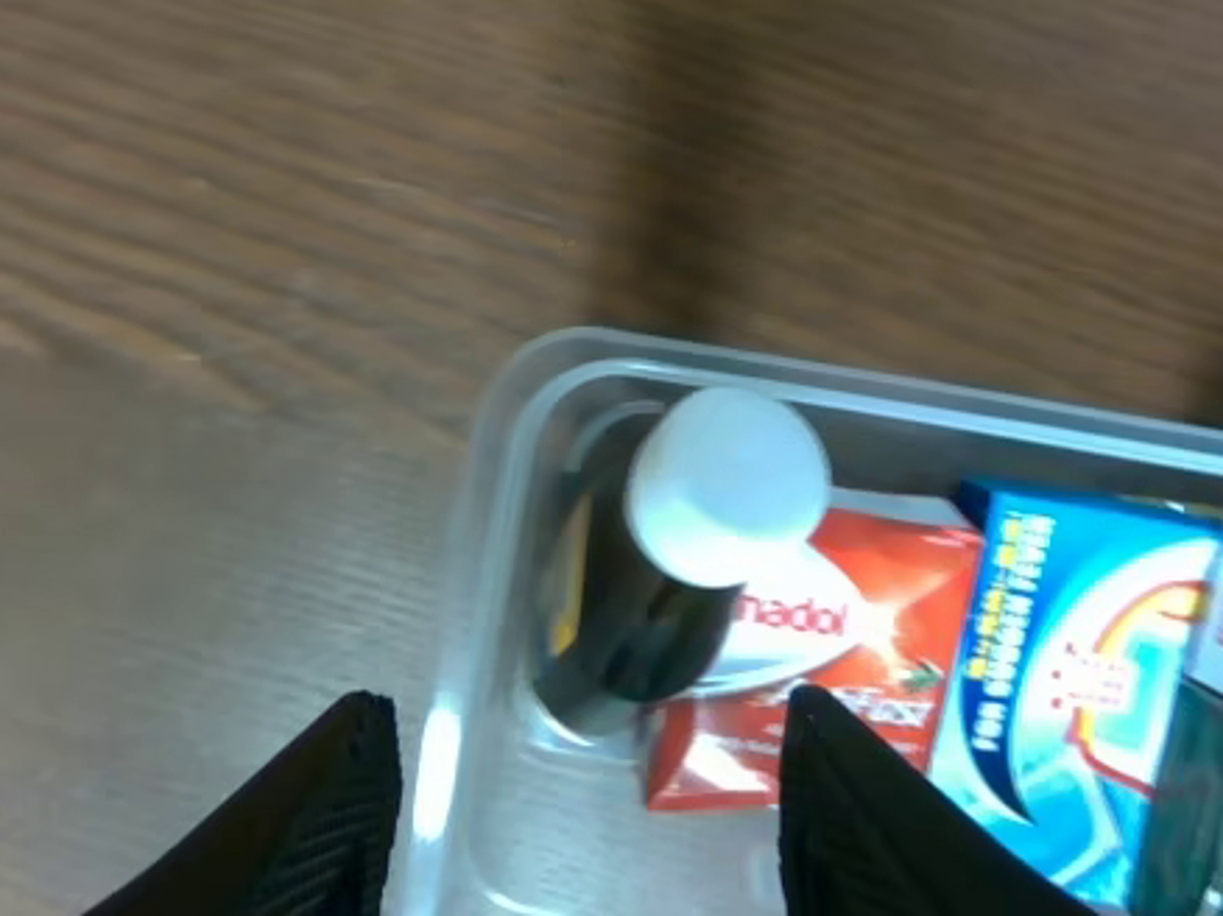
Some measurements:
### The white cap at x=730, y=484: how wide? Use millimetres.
To fit around the white cap at x=730, y=484, the fingers should spread 33 mm.

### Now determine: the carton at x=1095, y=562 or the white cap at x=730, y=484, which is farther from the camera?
Seen from the camera, of the carton at x=1095, y=562 and the white cap at x=730, y=484 the further one is the carton.

